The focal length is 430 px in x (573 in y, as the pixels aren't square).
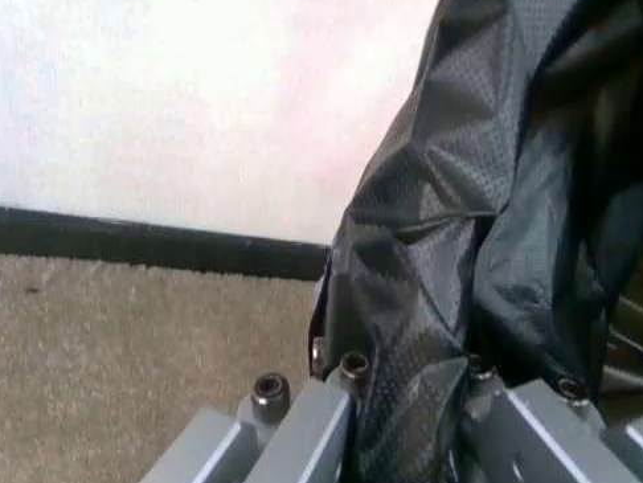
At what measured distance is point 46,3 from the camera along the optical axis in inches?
11.64

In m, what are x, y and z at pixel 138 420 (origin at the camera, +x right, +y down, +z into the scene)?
(-0.180, 0.133, 0.431)

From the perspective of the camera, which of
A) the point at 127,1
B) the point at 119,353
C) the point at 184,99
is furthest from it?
the point at 119,353

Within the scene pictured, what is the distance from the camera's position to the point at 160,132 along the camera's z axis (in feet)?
1.255

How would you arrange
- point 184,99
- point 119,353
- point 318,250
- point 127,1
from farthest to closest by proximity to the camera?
point 318,250 → point 119,353 → point 184,99 → point 127,1

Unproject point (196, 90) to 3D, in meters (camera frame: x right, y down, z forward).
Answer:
(-0.101, -0.092, 0.359)

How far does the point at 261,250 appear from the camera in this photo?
521 millimetres

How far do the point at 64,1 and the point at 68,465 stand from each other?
291mm

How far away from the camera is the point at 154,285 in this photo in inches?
19.45

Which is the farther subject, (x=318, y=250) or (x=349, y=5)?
(x=318, y=250)

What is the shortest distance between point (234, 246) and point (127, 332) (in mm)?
131

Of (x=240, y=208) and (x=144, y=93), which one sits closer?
(x=144, y=93)

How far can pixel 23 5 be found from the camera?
0.294m

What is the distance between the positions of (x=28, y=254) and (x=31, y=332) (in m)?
0.063

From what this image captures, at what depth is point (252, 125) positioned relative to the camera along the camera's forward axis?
1.291ft

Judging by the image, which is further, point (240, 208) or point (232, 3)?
point (240, 208)

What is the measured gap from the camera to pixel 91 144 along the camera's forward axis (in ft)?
1.239

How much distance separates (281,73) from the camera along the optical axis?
0.362 m

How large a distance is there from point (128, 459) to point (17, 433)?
0.092 m

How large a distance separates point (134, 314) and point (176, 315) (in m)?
0.043

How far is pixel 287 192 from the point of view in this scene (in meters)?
0.464

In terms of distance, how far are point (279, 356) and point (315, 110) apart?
9.16 inches

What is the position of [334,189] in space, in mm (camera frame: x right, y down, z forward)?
(15, -42, 472)
